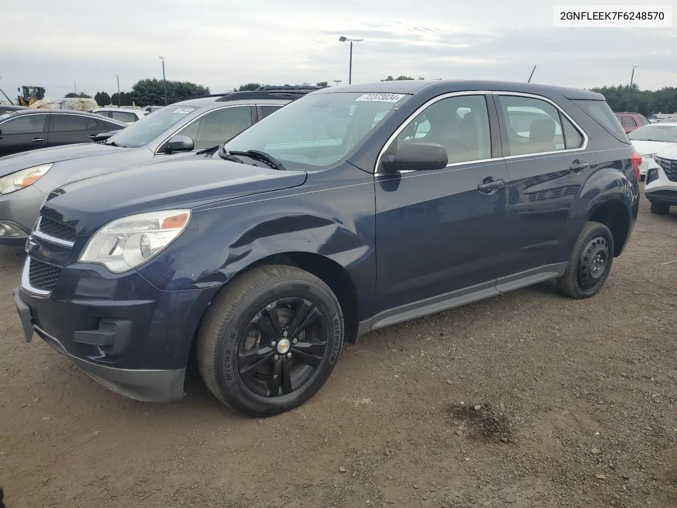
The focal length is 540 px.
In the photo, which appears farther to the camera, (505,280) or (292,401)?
(505,280)

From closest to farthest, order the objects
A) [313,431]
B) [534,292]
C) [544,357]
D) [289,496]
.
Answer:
[289,496] → [313,431] → [544,357] → [534,292]

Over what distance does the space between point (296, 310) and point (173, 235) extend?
0.75 metres

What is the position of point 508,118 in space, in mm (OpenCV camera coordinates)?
(1228, -976, 3871)

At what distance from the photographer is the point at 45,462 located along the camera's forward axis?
2.52 m

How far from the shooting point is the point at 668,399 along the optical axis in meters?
3.14

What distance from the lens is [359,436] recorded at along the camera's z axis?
276 centimetres

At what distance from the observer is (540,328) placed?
4160 mm

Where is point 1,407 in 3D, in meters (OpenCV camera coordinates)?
(-1.86, 0.85, 2.96)

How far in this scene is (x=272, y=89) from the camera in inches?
308

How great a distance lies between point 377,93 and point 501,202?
1120 millimetres

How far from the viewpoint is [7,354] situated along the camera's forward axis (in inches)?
141

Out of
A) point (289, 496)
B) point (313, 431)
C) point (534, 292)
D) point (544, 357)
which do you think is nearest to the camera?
point (289, 496)

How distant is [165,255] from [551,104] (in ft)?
10.8

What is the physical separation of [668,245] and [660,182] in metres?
2.11

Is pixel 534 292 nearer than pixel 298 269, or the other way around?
pixel 298 269

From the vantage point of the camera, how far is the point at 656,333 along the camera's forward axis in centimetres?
410

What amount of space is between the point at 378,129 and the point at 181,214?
1.32 meters

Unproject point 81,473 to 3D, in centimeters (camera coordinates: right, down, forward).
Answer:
(-117, 100, 245)

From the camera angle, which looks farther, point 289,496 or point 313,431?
point 313,431

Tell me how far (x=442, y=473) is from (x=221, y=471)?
1.03 meters

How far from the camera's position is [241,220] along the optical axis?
2641mm

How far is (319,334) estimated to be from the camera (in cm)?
298
